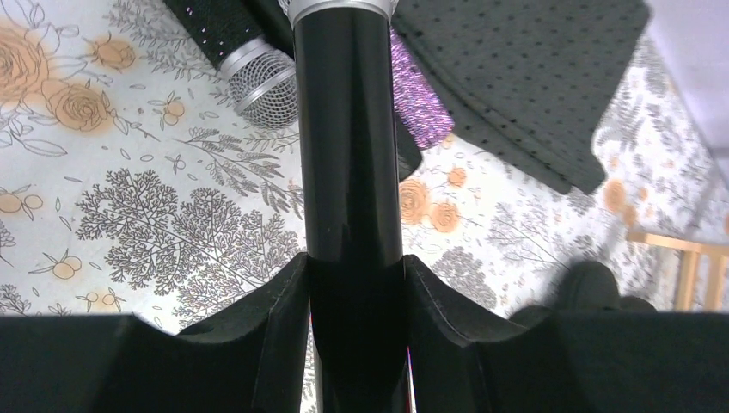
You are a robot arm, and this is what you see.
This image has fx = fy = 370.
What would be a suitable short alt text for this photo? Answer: A gripper holds a glossy black cylindrical object above a floral-patterned surface.
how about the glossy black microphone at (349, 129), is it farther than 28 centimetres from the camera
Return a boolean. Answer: False
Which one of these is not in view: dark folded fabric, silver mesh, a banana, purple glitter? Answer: Banana
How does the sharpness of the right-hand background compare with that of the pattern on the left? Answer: Blurrier on the right
